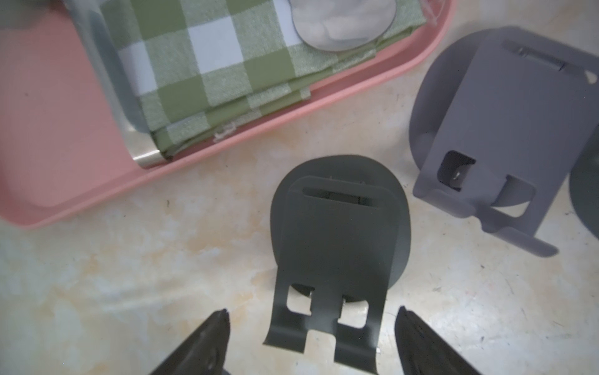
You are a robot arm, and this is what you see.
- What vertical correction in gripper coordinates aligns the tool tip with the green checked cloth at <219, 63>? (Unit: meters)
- 0.098 meters up
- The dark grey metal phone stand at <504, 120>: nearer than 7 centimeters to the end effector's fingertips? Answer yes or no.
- no
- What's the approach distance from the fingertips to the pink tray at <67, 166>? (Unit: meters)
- 0.074 meters
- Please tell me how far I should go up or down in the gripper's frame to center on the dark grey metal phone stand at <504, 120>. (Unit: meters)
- 0.075 meters up
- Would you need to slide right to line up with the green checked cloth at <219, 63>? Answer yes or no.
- no
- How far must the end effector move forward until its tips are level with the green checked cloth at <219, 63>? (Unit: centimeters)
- 6.6 centimeters
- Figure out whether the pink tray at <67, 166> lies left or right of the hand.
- left
